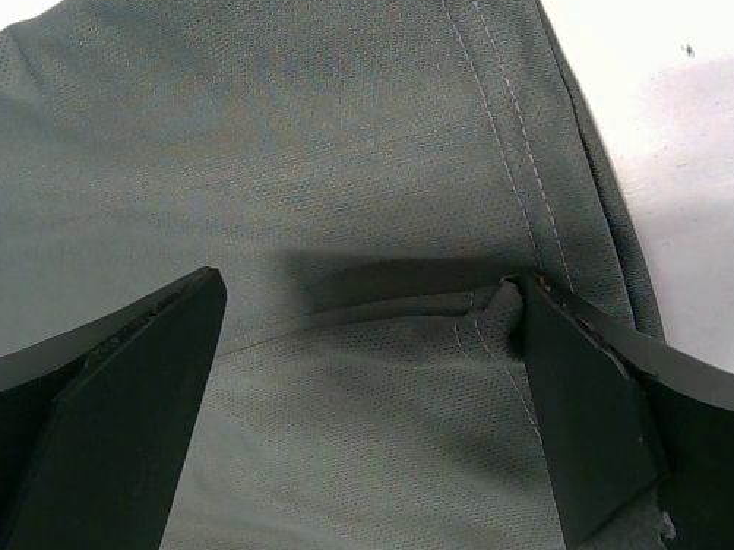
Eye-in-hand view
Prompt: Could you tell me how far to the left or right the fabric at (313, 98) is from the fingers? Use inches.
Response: 0.6 in left, more or less.

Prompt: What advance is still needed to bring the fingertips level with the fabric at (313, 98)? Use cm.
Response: 3.8 cm.

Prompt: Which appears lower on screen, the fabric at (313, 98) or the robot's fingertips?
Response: In the shot, the robot's fingertips appear lower than the fabric at (313, 98).

